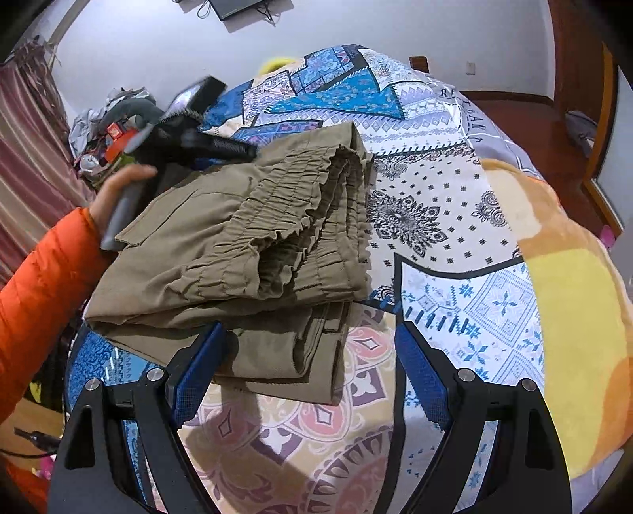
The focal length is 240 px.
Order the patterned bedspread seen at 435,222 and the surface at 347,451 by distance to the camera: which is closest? surface at 347,451
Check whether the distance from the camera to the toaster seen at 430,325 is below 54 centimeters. not visible
